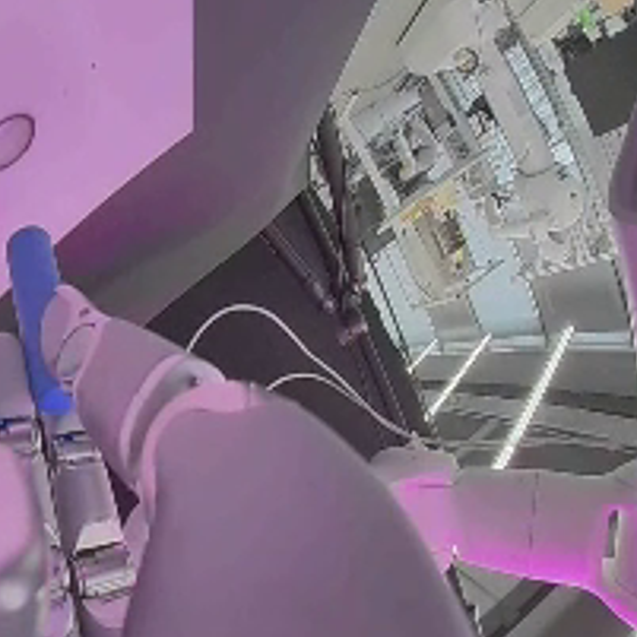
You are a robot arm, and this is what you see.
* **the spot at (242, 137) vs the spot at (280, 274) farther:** the spot at (280, 274)
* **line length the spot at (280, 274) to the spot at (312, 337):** 3.8 inches
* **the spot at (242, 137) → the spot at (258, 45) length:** 3.7 inches
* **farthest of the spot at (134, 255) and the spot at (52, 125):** the spot at (134, 255)
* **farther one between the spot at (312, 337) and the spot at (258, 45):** the spot at (312, 337)
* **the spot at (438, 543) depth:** 17.9 inches
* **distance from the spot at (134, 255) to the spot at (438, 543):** 15.5 inches
